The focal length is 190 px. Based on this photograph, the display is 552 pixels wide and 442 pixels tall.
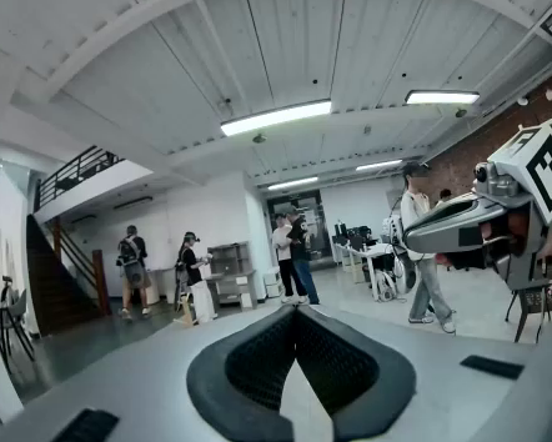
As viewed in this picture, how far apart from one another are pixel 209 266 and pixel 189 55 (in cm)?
359.8

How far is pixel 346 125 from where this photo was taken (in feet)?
8.33

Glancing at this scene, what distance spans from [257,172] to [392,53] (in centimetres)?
357.0

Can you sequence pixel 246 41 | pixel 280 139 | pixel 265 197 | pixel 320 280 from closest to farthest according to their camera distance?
pixel 246 41, pixel 280 139, pixel 320 280, pixel 265 197

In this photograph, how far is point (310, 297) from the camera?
107.89 inches

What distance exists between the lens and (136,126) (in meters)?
1.98

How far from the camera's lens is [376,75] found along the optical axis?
1.69 metres

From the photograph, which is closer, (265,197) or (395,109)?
(395,109)

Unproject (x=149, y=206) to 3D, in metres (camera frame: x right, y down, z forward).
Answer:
(-3.057, -0.320, 4.132)

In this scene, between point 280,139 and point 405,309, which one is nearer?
point 405,309

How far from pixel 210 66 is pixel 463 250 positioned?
210.7cm

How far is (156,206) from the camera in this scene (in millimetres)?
4108

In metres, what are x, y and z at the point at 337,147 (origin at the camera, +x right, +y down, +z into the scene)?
(1.303, -1.562, 3.700)

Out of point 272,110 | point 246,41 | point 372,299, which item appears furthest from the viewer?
point 372,299

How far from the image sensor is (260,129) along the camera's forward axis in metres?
2.63

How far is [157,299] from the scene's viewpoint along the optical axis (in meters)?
3.74

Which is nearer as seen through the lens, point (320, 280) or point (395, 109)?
point (395, 109)

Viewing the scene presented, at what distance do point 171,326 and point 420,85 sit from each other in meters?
4.83

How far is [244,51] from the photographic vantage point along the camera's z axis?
1320 mm

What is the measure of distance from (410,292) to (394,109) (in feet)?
9.48

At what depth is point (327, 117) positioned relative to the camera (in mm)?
2514

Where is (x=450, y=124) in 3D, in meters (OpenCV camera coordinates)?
(3.720, -2.081, 2.788)

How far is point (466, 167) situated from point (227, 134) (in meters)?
4.93
